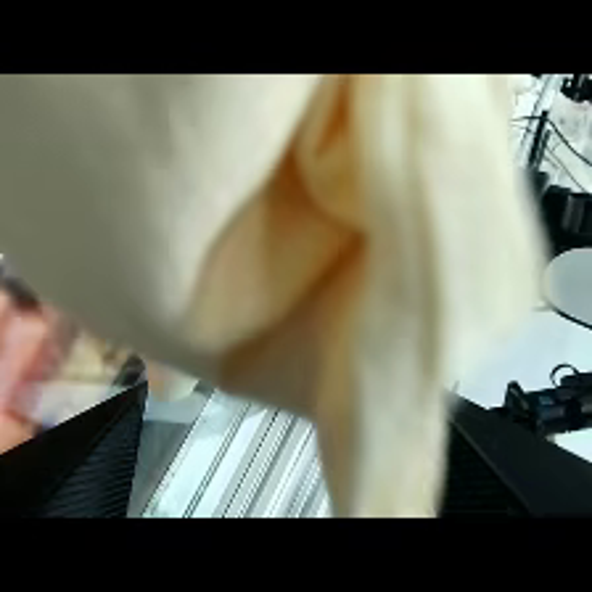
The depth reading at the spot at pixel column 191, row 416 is 266 millimeters.
